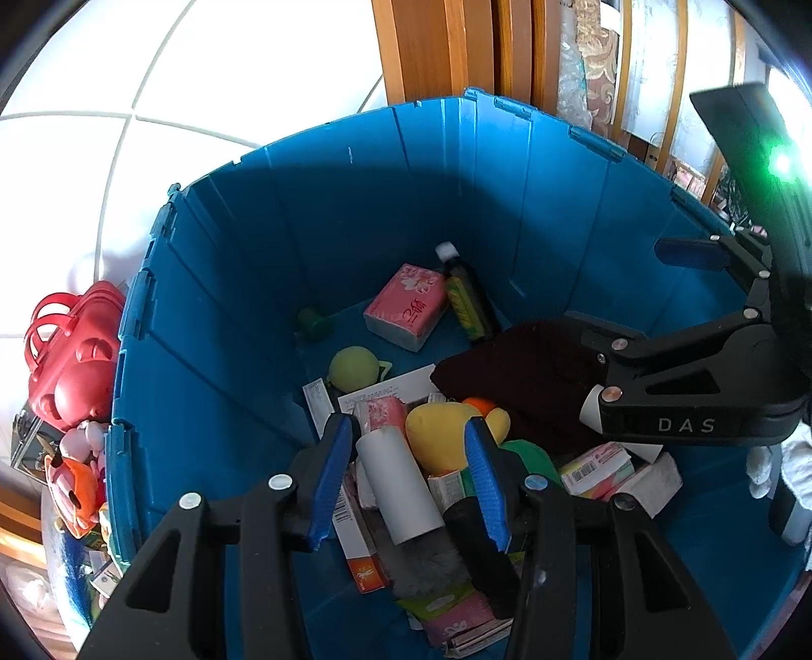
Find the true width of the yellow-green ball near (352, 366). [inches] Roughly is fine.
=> 3 in
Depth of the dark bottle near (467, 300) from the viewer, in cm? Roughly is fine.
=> 41 cm
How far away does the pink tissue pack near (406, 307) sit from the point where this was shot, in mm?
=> 423 mm
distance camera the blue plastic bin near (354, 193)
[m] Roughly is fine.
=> 0.37 m
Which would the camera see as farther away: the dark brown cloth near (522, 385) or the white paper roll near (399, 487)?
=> The dark brown cloth
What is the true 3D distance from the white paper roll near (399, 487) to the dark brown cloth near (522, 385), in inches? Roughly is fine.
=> 6 in
